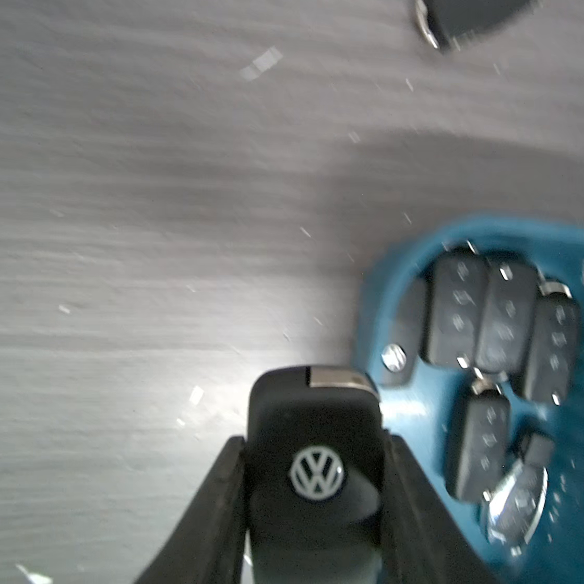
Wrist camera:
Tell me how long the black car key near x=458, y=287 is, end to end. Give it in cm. 5.9 centimeters
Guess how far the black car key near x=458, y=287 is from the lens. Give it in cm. 18.6 centimeters
